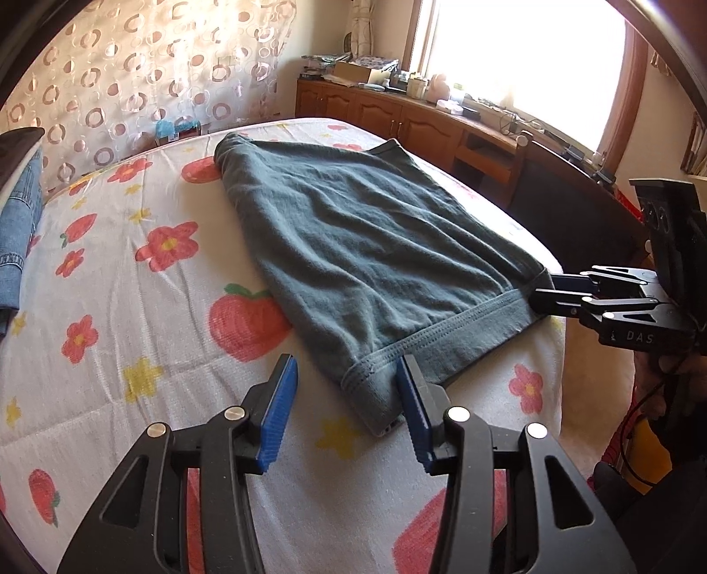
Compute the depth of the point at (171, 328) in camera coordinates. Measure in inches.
5.1 in.

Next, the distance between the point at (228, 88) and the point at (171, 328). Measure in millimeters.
2085 mm.

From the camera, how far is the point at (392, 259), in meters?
0.171 m.

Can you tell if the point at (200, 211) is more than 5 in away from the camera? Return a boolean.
True

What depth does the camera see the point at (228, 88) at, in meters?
1.379 m.

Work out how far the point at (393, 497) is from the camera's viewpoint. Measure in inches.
3.7 in.

